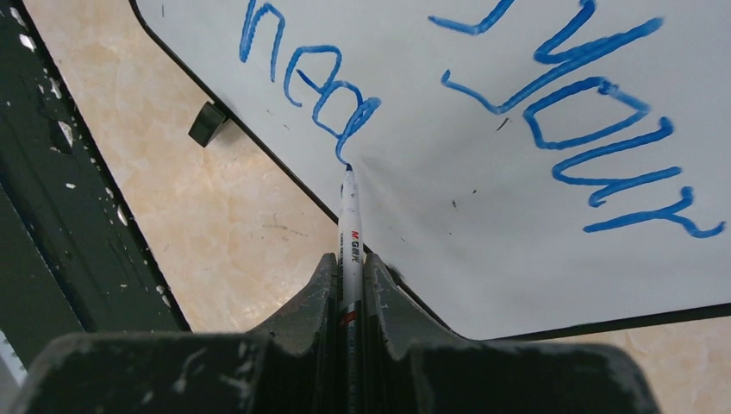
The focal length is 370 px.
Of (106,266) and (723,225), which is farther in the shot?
(106,266)

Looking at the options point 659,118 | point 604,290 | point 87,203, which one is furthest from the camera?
point 87,203

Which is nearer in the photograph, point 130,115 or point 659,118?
point 659,118

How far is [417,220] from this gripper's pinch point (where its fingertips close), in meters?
0.06

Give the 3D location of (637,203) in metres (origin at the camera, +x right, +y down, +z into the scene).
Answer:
(0.098, -0.002, 0.133)

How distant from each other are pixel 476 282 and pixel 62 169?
0.28 m

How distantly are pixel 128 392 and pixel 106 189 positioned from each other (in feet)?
0.91

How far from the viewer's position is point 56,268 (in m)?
0.26

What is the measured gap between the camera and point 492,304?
209 millimetres

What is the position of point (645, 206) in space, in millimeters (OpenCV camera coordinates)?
(100, -1, 132)

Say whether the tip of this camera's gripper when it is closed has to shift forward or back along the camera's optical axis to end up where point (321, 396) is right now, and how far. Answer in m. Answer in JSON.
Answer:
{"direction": "back", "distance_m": 0.095}

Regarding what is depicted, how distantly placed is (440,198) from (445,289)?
0.07 metres

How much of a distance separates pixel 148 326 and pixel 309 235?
5.42 inches

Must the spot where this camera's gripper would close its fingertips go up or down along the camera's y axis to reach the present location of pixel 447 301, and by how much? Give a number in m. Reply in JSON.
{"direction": "down", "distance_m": 0.036}

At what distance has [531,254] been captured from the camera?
17.3 centimetres

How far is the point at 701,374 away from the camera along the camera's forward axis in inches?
11.33

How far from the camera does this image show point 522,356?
33 millimetres

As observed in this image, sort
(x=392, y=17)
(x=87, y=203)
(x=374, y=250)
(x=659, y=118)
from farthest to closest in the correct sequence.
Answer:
(x=87, y=203), (x=374, y=250), (x=392, y=17), (x=659, y=118)

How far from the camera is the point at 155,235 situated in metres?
0.26

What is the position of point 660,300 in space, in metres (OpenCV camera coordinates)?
(0.122, 0.037, 0.152)

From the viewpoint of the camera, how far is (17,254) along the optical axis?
0.26 metres

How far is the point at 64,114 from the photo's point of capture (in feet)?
0.81

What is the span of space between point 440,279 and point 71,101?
26.9cm

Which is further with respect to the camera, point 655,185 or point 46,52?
point 46,52

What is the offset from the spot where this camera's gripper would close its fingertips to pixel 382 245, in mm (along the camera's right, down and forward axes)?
(14, 1, 80)

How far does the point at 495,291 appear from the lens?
201mm

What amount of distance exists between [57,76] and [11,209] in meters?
0.10
